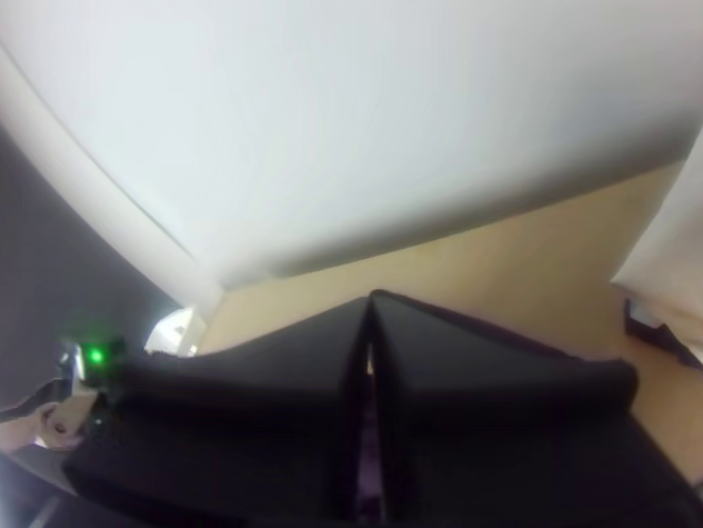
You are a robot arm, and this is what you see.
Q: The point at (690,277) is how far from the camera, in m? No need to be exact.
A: 0.17m
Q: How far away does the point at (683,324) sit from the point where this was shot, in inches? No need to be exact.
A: 7in
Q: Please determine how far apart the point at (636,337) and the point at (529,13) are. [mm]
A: 431mm
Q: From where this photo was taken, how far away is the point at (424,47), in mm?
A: 486mm
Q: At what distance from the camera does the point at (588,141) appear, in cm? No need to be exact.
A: 52cm
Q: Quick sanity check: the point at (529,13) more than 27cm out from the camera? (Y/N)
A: Y
